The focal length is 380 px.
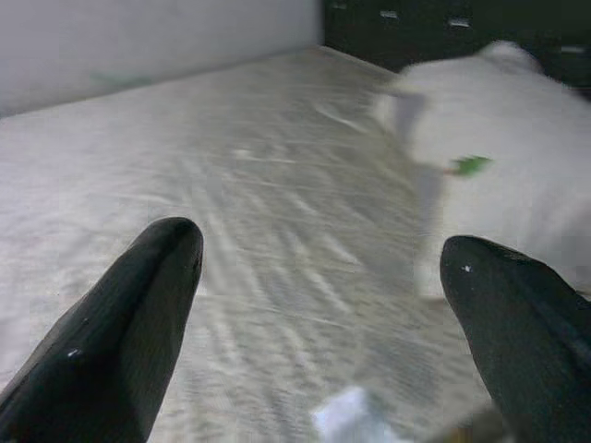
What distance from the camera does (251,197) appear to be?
699 mm

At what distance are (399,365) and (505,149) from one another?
0.314 m

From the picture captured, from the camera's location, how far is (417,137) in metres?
0.631

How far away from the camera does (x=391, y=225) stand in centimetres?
60.8

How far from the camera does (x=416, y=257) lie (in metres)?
0.549

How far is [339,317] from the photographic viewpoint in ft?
1.565

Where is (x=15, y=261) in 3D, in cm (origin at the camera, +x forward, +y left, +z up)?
(61.2, 46.5, -6.4)

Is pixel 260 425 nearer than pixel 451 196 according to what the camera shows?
Yes

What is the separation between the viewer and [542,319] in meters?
0.065

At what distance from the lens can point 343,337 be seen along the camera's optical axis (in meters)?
0.454

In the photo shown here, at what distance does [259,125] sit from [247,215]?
1.192 ft

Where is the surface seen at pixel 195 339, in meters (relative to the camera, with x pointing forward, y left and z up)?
(0.468, 0.130, -0.145)

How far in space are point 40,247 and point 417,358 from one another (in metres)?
0.620

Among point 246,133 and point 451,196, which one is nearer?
point 451,196

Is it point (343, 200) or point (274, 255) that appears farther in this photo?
point (343, 200)

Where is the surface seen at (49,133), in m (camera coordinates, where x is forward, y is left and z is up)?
(0.999, 0.669, 0.238)

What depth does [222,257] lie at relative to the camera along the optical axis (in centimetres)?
57.8

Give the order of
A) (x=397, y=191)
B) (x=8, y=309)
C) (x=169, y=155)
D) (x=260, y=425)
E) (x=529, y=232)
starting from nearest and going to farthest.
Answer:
1. (x=260, y=425)
2. (x=529, y=232)
3. (x=8, y=309)
4. (x=397, y=191)
5. (x=169, y=155)

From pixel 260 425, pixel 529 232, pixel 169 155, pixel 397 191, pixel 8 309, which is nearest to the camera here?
pixel 260 425

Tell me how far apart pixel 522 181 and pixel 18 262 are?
758mm

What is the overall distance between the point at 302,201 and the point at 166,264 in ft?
1.978

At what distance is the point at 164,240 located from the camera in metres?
0.084

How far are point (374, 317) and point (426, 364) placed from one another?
0.081 metres
